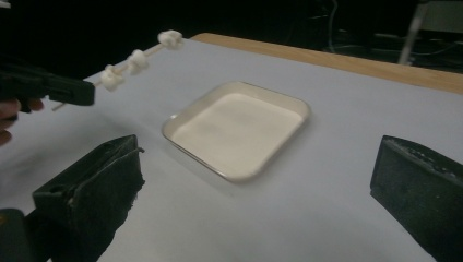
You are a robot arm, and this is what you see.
In the image, should the tray seen at (235, 127) move up or down to reach the white marshmallow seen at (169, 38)?
(A) down
(B) up
B
Is the white marshmallow more than 49 millimetres in width?
(A) No
(B) Yes
A
